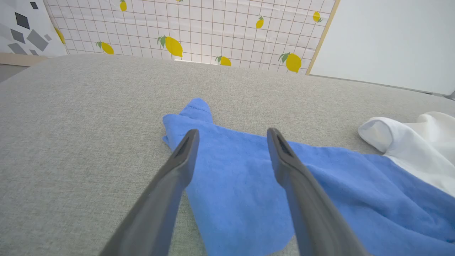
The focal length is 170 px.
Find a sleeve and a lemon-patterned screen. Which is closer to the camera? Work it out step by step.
Sleeve: pixel (234, 185), depth ~ 15.7 cm
Lemon-patterned screen: pixel (199, 28), depth ~ 78.0 cm
Comparison: 15.7 < 78.0
Closer: sleeve
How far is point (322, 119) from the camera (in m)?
0.251
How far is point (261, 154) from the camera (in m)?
0.187
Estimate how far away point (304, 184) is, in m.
0.073
